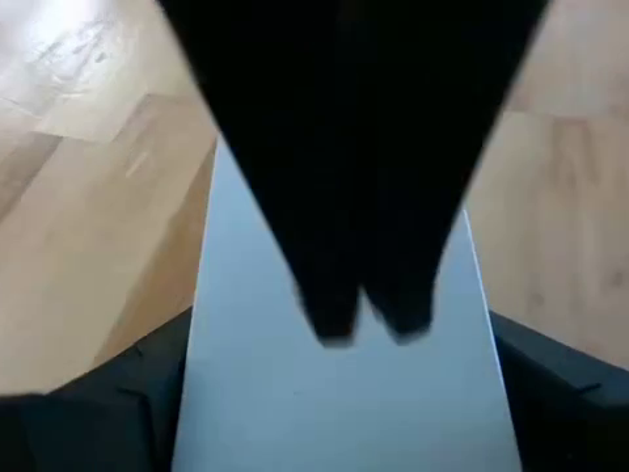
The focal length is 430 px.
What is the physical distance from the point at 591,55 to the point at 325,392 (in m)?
0.180

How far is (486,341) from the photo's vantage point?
74 millimetres

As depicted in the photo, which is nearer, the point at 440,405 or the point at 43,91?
the point at 440,405

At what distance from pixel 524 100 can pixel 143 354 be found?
0.162m

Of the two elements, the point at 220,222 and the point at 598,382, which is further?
the point at 220,222

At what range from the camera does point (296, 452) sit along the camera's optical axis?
0.214 ft

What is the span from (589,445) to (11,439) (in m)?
0.067

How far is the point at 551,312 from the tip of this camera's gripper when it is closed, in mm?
66

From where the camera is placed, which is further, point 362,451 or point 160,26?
point 160,26

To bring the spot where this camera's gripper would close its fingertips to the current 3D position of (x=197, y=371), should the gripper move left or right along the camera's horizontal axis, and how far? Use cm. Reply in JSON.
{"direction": "left", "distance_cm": 2.5}

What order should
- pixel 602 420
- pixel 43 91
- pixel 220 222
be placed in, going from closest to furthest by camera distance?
pixel 602 420 < pixel 220 222 < pixel 43 91

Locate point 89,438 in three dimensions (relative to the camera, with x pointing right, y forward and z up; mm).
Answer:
(-23, 43, -21)

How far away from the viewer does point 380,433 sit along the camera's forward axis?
66mm

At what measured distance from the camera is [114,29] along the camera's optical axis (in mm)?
224

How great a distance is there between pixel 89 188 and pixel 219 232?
11.4cm

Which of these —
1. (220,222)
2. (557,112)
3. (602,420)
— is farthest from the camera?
(557,112)

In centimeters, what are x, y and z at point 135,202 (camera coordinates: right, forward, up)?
(-7.0, 16.3, 1.3)

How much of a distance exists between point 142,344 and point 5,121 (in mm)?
186

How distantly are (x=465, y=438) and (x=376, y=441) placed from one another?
0.014m

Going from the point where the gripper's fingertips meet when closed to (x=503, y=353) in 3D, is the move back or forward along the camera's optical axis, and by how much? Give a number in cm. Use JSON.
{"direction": "back", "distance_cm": 3.5}

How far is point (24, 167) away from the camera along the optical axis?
0.179 metres

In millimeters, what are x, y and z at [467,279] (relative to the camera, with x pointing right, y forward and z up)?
(28, 79, -8)

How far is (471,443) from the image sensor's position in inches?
2.58

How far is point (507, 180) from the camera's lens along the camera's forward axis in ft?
0.483

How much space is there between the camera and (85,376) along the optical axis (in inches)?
2.44

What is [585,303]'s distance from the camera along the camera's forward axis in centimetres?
12.7

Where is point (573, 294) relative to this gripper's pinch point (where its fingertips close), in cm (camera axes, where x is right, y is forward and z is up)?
(7.1, 1.9, 0.2)
